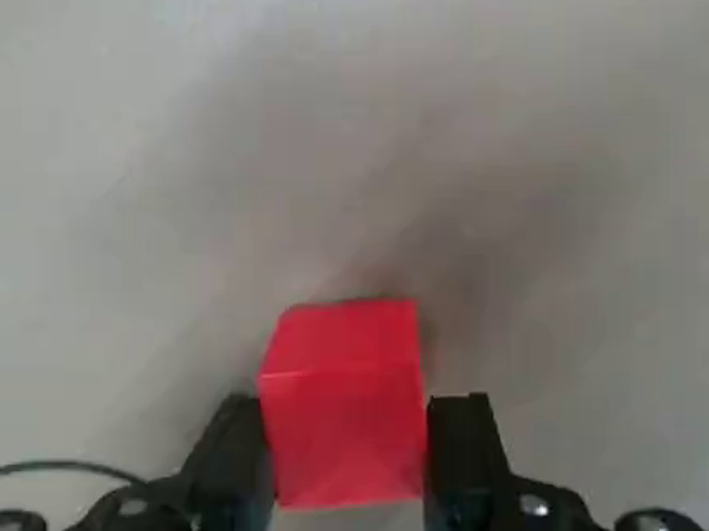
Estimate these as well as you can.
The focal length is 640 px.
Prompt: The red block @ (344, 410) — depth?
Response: Looks like 5.2 inches.

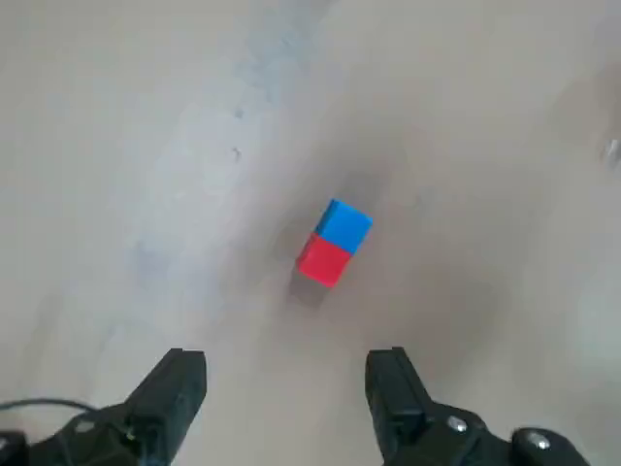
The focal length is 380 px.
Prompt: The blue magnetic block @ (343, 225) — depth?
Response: Looks like 12.5 inches.

